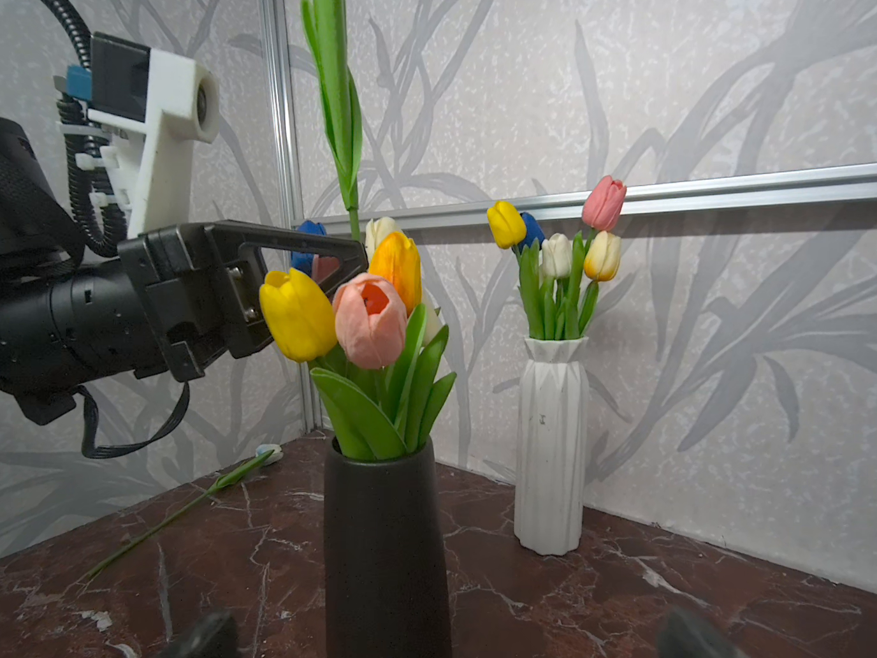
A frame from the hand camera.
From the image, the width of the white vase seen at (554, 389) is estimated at 7.5 centimeters.
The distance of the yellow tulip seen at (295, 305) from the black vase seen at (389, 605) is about 18.6 centimeters.
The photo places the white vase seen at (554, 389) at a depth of 46.7 centimeters.
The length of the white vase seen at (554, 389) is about 24.0 centimeters.
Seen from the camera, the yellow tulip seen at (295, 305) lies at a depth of 21.0 centimeters.
